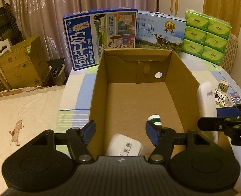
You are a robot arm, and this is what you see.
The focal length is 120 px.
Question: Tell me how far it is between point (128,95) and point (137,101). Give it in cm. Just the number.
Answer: 3.4

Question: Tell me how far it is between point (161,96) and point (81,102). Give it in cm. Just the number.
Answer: 24.8

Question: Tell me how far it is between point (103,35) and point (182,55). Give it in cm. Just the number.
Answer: 43.3

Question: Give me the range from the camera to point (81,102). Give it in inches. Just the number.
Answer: 14.1

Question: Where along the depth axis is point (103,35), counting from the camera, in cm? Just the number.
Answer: 40.9

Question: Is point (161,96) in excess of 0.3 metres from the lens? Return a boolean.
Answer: True

